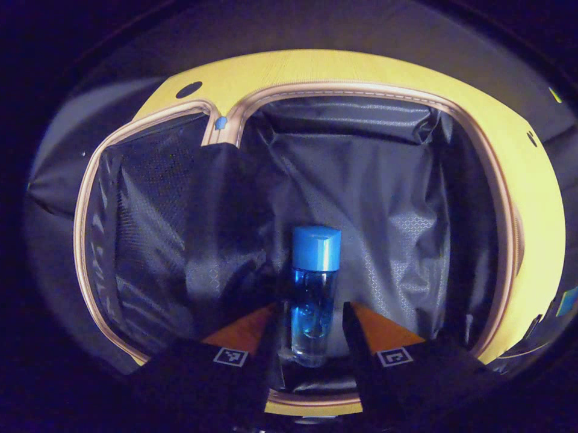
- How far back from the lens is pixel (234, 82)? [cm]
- 24.3 cm, roughly.
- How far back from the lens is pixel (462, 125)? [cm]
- 10.9 cm, roughly.
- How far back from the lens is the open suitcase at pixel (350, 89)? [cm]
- 12.4 cm, roughly.
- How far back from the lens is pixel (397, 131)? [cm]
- 15.0 cm, roughly.
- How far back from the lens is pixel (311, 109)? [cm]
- 14.4 cm, roughly.
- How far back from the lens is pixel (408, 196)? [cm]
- 15.7 cm, roughly.
